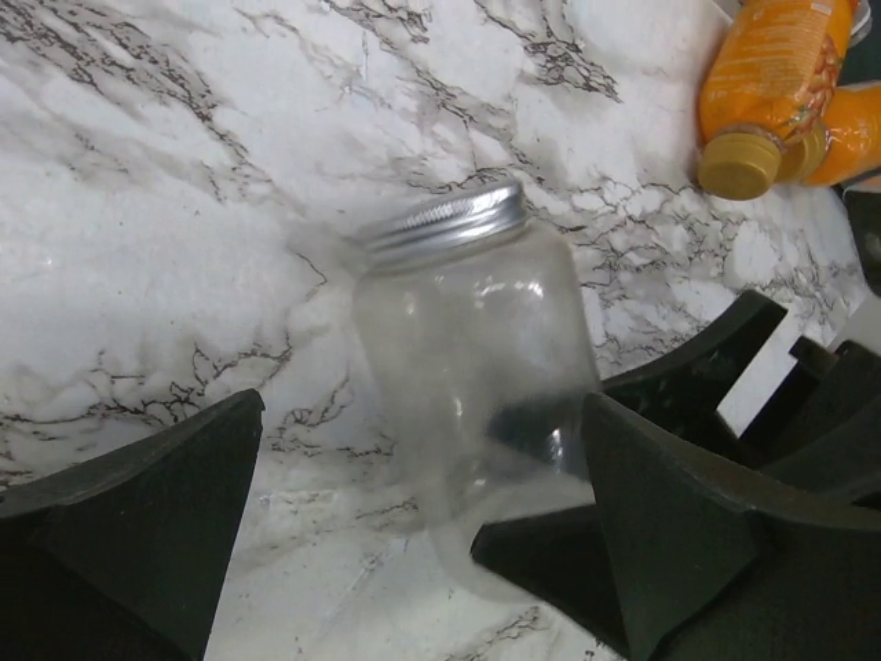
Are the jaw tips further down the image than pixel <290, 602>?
nope
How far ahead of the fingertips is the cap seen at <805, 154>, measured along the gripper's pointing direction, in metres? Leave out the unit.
0.221
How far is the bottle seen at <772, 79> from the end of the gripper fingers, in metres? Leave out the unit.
0.281
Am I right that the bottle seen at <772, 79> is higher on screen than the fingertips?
yep
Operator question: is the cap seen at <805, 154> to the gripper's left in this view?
nope
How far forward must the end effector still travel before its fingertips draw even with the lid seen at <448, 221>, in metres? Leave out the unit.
0.069
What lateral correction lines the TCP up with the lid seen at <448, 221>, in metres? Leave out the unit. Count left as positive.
-0.008
